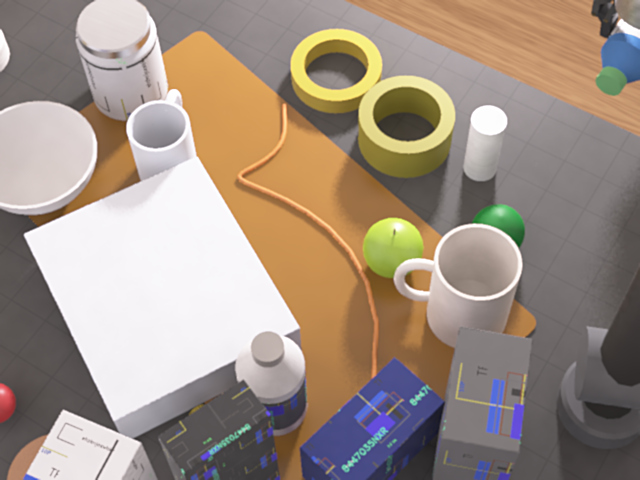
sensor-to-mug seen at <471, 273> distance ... 45.7 in
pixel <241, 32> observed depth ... 53.4 in
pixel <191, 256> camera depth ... 44.5 in
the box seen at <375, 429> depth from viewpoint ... 39.7 in
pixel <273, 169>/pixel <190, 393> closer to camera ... pixel <190, 393>
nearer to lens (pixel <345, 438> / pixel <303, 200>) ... pixel <345, 438>
